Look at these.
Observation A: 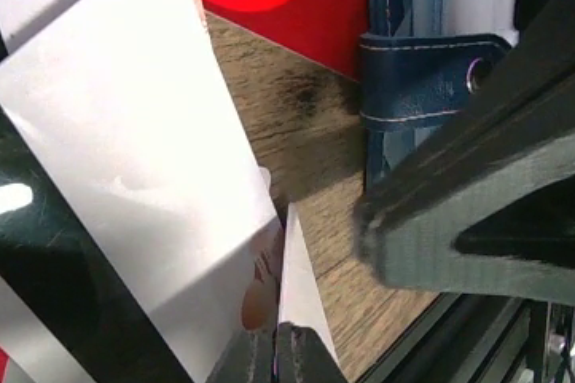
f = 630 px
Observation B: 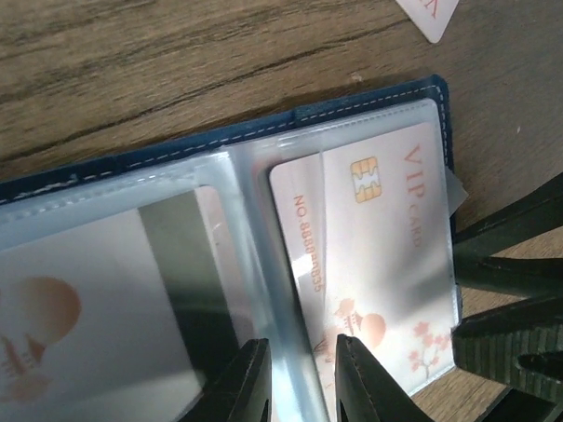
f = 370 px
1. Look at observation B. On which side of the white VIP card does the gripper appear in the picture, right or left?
Left.
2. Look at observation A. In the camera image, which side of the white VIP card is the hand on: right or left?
Right.
